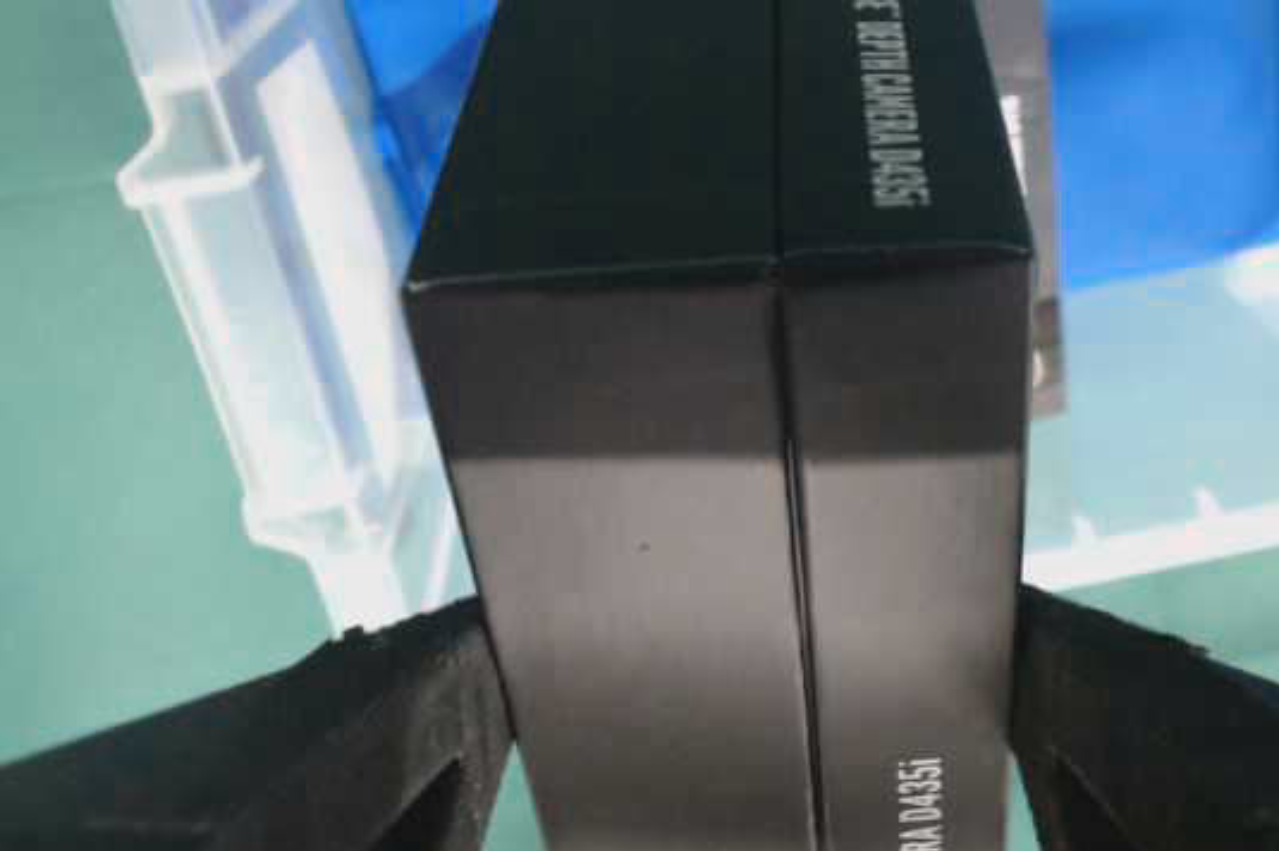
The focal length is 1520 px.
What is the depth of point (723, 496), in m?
0.131
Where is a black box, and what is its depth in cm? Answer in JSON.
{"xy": [720, 529], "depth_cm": 13.4}
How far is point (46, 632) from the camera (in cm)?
50.8
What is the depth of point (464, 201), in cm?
12.5
